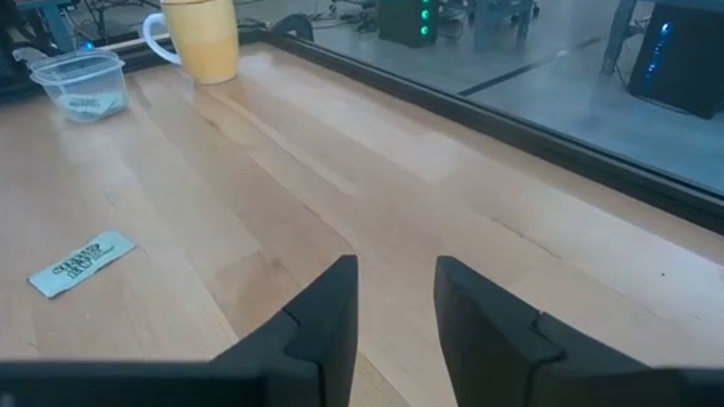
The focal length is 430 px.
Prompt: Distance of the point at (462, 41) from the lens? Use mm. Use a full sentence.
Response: The estimated depth of the point at (462, 41) from the camera is 3508 millimeters.

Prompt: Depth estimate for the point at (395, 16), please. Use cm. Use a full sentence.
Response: In this image, the depth of the point at (395, 16) is roughly 342.7 centimeters.

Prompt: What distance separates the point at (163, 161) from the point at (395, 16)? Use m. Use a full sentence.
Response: As the crow flies, the point at (163, 161) to the point at (395, 16) is 3.370 meters.

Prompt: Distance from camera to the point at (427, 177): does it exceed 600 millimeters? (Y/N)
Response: N.

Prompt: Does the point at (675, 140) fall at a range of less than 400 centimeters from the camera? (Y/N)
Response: Y.

